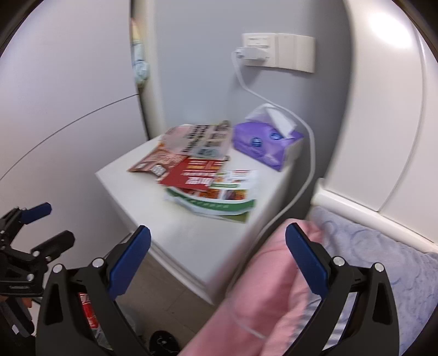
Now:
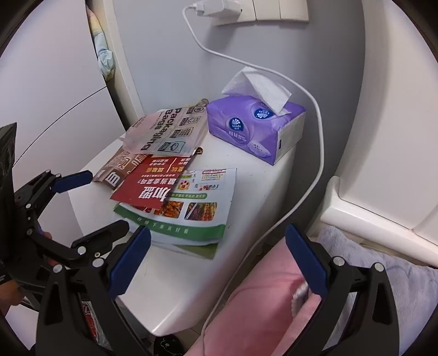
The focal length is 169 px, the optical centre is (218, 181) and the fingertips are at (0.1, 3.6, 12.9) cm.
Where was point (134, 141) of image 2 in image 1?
[172, 145]
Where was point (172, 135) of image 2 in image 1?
[206, 144]
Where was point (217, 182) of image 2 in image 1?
[245, 178]
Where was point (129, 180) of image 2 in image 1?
[173, 172]
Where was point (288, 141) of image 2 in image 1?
[291, 157]
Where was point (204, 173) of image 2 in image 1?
[234, 172]
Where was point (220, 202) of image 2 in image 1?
[249, 189]
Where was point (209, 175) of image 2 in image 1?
[238, 173]
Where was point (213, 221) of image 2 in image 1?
[245, 199]
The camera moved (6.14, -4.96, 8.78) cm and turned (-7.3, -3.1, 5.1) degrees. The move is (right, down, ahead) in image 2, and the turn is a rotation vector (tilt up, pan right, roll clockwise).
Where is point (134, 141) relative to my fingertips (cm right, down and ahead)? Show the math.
Same point in image 1: (172, 145)
Lens distortion: too large to triangulate
Estimated depth ≈ 28.1 cm
Right of the camera ≈ -15.8 cm
Down from the camera ≈ -7.5 cm
From the fingertips = (right, down, depth) − fingertips = (-15.8, -7.5, 28.1) − (0.1, 3.6, 12.9) = (-15.9, -11.1, 15.2) cm
Is that point where the fingertips would close? no
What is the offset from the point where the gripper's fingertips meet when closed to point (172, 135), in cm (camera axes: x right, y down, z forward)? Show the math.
Same point in image 1: (206, 144)
Lens distortion: small
With the camera's turn undone = (206, 144) rotated by (7.3, 3.1, -5.1) degrees = (211, 122)
Parallax in x = 211 − 172 = 39 px
Pixels from centre = 211 − 218 = -7 px
Depth = (focal length × move right − pixels from centre × move ahead) ÷ parallax = (169 × 6.14 − (-7) × 8.78) ÷ 39 = (1037.66 − (-61.46)) ÷ 39 = 1099.12 ÷ 39 = 28.2 cm
Right of the camera ≈ -8.1 cm
Down from the camera ≈ -8.2 cm
From the fingertips = (right, down, depth) − fingertips = (-8.1, -8.2, 28.2) − (0.1, 3.6, 12.9) = (-8.2, -11.8, 15.3) cm
Is that point where the fingertips would close? no
